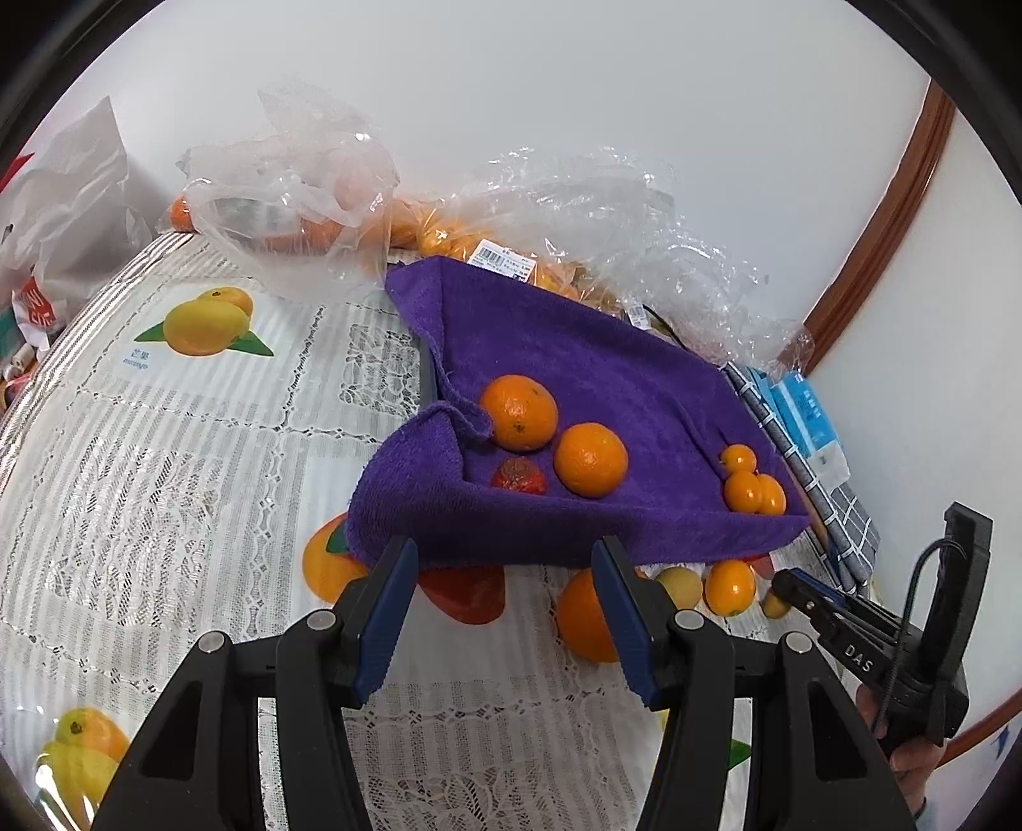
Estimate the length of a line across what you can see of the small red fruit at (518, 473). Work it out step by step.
Physical span: about 2.2 cm
Edge pixels: (496, 469), (544, 479)
Span in the image = sqrt((544 - 496)^2 + (479 - 469)^2) = 49 px
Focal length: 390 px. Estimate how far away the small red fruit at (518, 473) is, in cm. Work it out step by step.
Distance = focal length * physical span / span in the image = 390 * 2.2 / 49 = 17.5 cm
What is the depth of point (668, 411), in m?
0.33
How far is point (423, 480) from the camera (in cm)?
13.4
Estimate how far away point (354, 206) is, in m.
0.19
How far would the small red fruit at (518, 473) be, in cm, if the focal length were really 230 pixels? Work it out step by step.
Distance = focal length * physical span / span in the image = 230 * 2.2 / 49 = 10.3 cm
